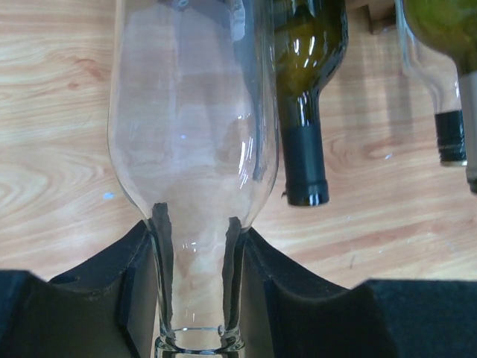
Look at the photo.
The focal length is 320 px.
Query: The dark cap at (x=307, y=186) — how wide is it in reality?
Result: 1.0 in
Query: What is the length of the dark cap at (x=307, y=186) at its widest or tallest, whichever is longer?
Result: 2.2 in
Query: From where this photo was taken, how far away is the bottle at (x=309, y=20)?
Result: 7.9 in
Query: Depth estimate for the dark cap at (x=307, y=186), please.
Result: 8.7 in
